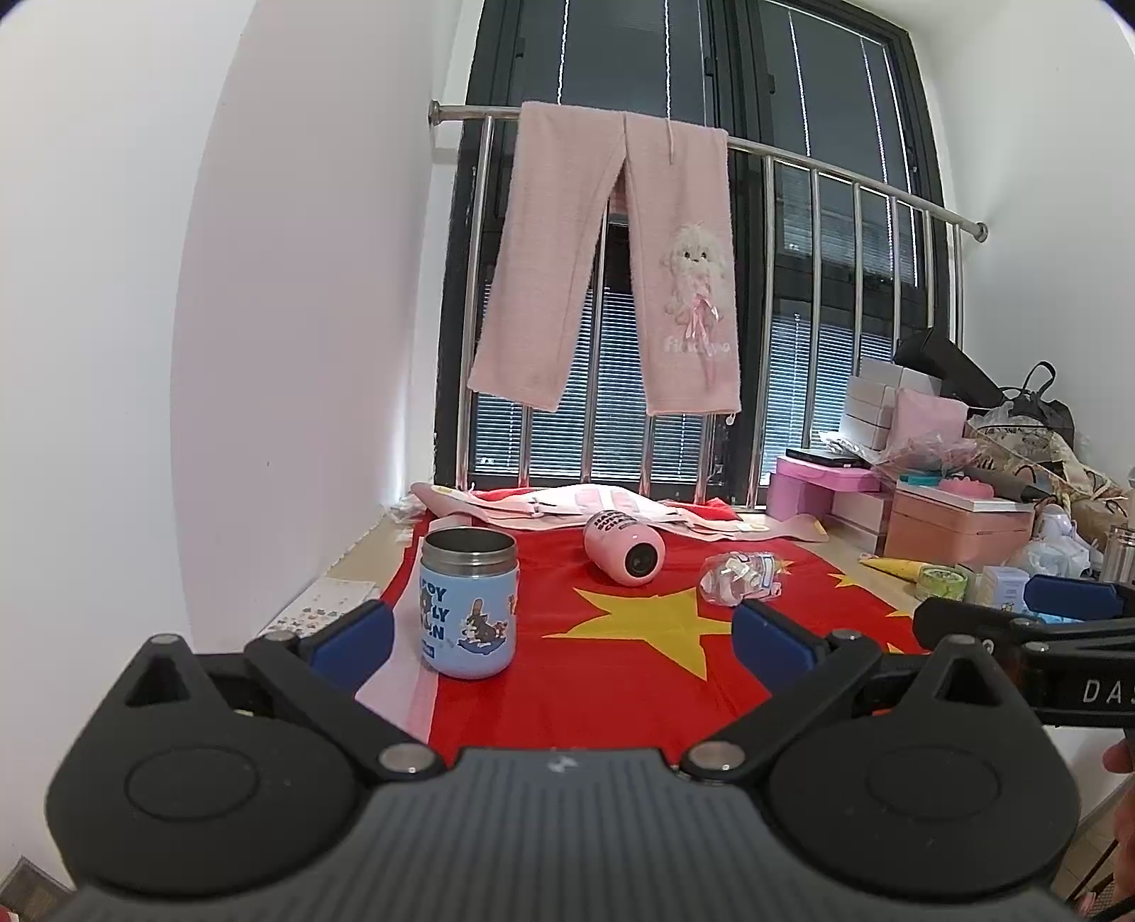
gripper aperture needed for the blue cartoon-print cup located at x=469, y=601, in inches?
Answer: roughly 3.0 inches
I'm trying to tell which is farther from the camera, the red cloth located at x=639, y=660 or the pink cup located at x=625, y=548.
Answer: Looks like the pink cup.
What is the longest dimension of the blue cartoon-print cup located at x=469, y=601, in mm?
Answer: Looks like 123 millimeters.
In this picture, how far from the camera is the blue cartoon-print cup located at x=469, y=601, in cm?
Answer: Depth: 38.2 centimeters.
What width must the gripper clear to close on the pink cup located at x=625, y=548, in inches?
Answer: 3.0 inches, roughly.
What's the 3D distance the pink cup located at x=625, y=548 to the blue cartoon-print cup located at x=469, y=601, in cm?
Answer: Around 28.4 centimeters.
